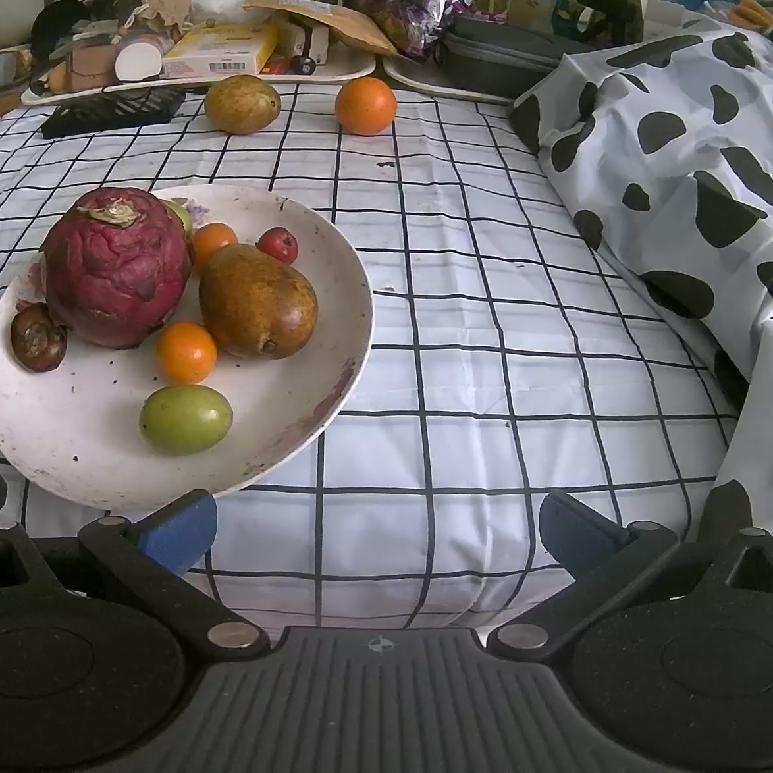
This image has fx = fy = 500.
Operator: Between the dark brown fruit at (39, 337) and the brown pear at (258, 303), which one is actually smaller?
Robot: dark brown fruit
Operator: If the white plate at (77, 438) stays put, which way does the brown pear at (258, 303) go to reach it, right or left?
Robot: left
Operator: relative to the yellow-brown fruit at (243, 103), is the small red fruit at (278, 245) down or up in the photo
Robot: down
